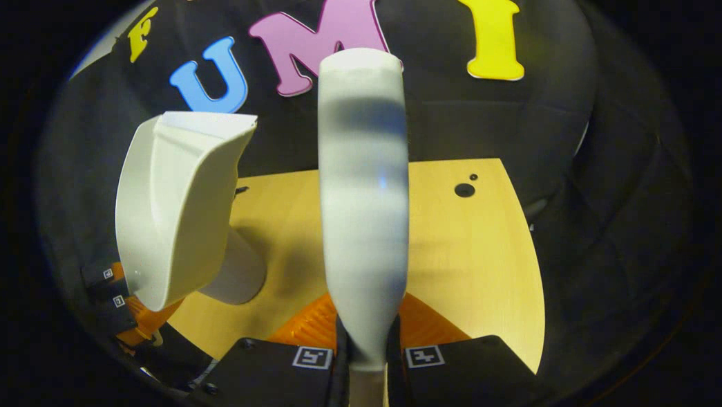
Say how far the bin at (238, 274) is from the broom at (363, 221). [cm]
~42.7 cm.
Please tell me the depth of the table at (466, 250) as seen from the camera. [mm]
~419 mm.
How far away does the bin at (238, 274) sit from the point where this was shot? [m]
~0.386 m.
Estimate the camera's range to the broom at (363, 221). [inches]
~3.3 in.
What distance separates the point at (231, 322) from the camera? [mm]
~382 mm.
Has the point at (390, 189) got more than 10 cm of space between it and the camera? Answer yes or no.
No.
